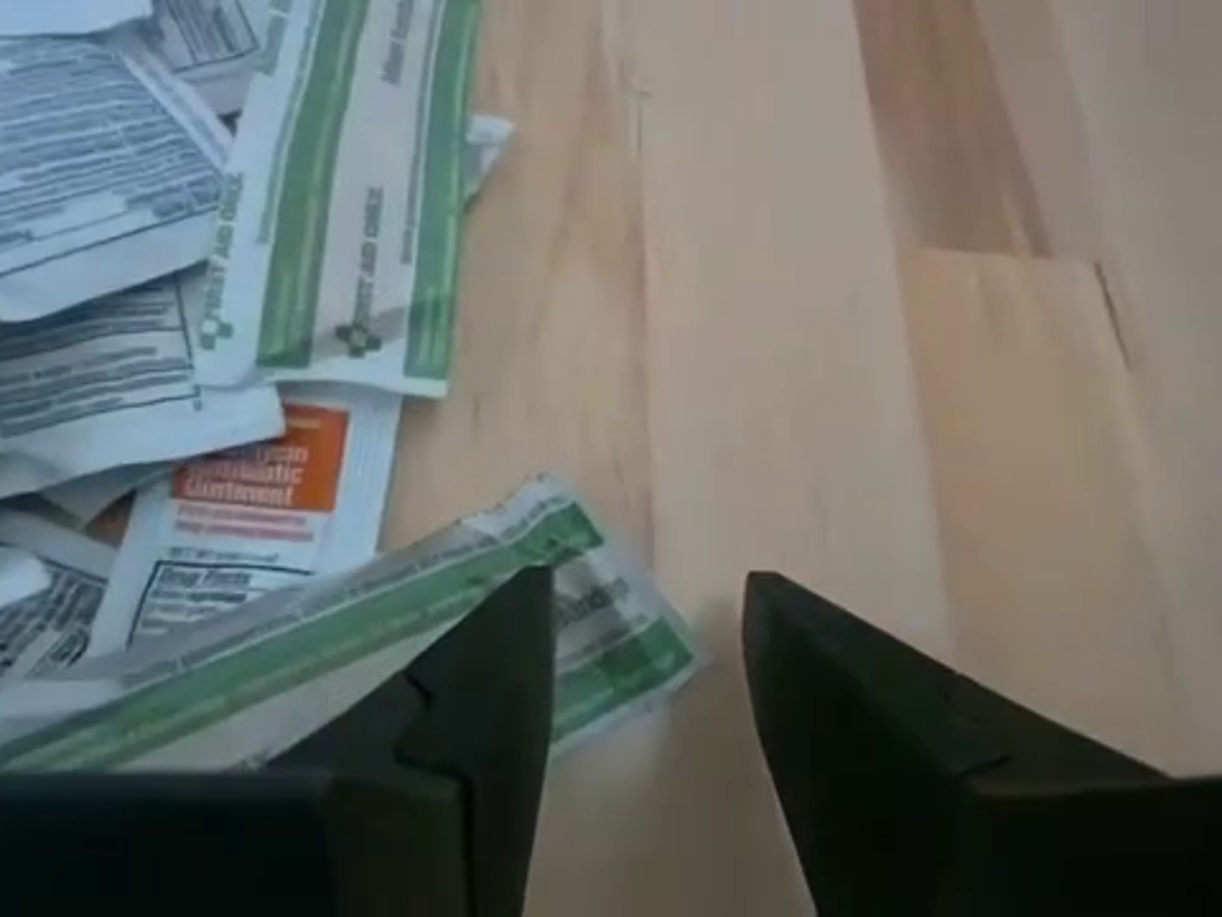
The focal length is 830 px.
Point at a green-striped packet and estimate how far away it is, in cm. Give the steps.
Pixel: (342, 212)
Edge pixels: (226, 183), (462, 203)
Size in the image = sqrt((462 - 226)^2 + (203 - 183)^2) = 237 px
Real size: about 3.4 cm
Distance from the camera = focal length * real size / size in the image = 830 * 3.4 / 237 = 11.9 cm
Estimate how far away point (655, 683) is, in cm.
10.9
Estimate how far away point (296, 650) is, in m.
0.104
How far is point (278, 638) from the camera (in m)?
0.104
